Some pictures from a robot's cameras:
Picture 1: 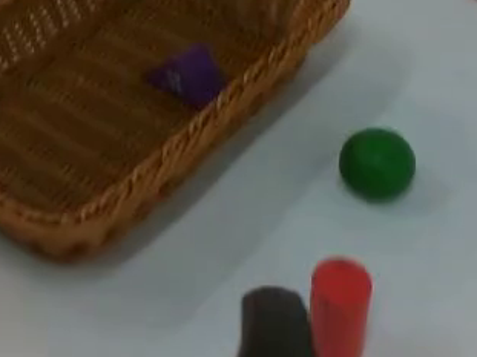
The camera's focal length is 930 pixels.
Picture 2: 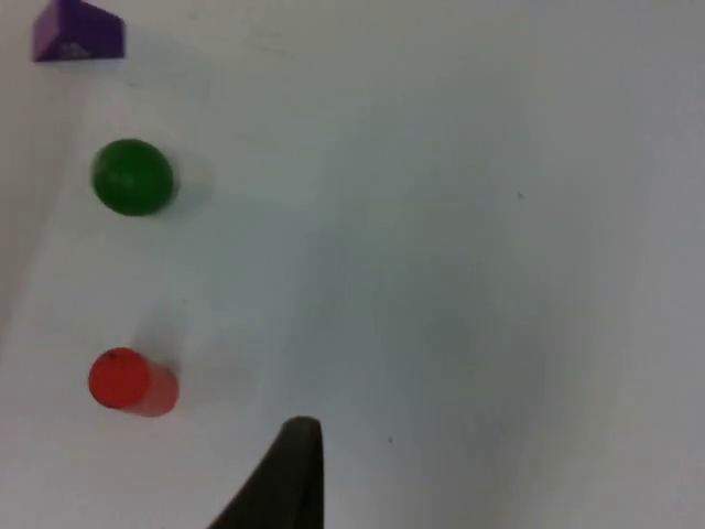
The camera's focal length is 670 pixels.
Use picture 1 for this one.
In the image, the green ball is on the right.
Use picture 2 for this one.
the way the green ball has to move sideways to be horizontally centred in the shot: right.
